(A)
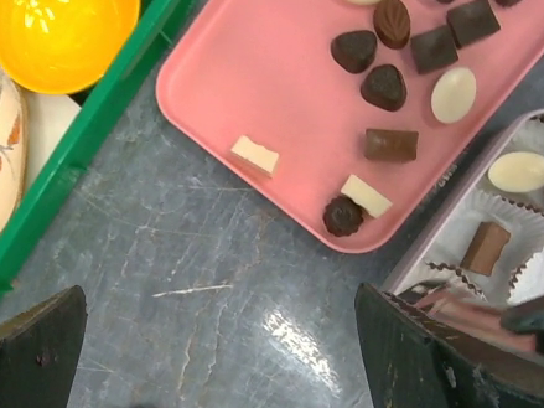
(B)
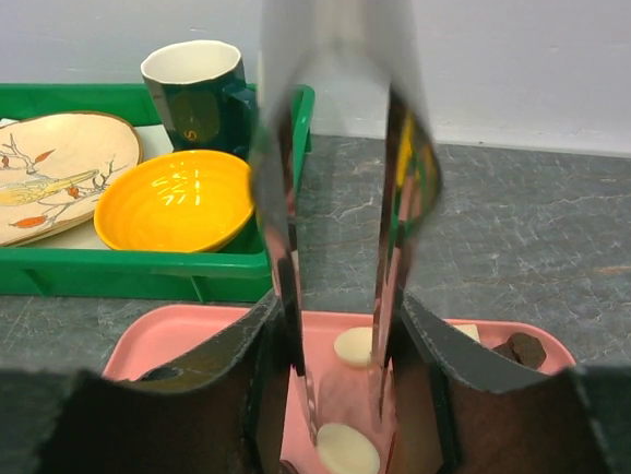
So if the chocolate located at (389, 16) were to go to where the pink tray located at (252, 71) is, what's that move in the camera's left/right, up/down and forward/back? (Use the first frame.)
Left 9.7 cm, down 2.9 cm, forward 3.2 cm.
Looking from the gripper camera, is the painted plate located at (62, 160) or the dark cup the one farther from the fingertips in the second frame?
The painted plate.
